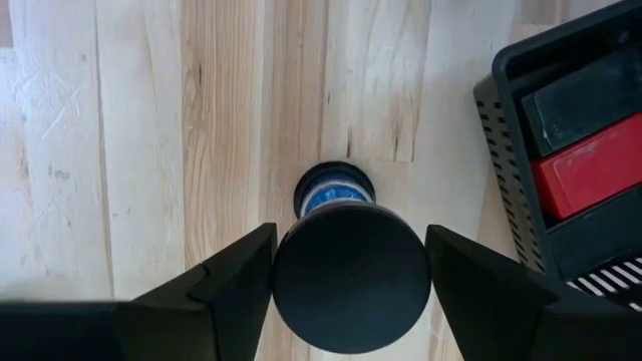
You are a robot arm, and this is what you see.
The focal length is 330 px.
Q: How far is the red block at (594, 168) from where the fingertips are? No need to be exact.
A: About 15cm
